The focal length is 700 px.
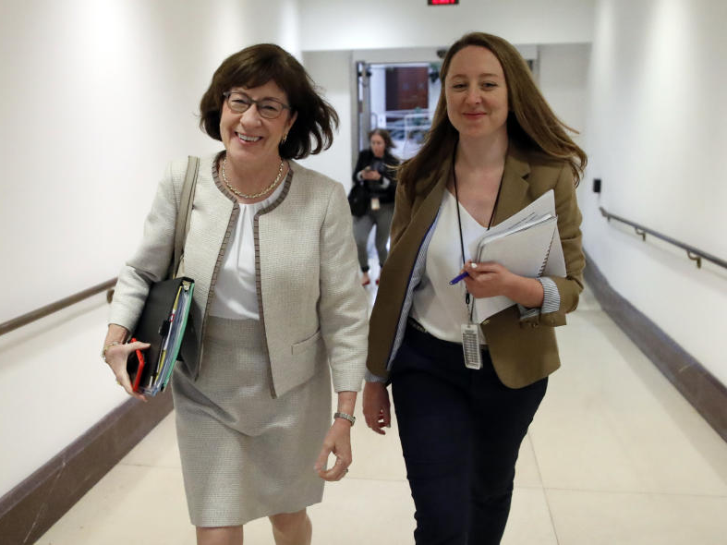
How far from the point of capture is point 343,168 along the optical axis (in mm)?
9029

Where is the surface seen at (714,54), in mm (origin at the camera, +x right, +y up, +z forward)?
(2042, 1271, 4115)

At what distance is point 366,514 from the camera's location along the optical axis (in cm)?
302

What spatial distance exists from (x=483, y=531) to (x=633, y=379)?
289 centimetres

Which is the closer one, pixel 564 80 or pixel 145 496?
pixel 145 496

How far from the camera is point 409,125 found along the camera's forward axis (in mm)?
9639

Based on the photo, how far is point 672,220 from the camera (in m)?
4.76

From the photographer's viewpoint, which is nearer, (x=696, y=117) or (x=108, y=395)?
(x=108, y=395)

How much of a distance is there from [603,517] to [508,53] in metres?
2.06

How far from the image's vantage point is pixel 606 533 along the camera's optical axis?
285 centimetres

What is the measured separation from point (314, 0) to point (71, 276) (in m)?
6.06

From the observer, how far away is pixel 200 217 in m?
1.78

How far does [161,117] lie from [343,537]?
270 centimetres

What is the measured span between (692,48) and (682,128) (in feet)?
1.64

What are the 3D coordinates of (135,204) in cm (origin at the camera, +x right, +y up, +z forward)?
(-125, 37, 385)

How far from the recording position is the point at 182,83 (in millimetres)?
4627

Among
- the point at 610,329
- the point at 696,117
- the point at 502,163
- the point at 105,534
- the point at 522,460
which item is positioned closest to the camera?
the point at 502,163

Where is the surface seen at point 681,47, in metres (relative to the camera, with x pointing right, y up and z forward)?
(2.13, 1.51, 4.73)

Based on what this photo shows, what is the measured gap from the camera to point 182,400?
1.88 m

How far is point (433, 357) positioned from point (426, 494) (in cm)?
36

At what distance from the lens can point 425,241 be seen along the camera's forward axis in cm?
187

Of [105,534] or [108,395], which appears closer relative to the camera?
[105,534]

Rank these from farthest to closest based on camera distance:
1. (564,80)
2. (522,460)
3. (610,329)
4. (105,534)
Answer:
(564,80)
(610,329)
(522,460)
(105,534)
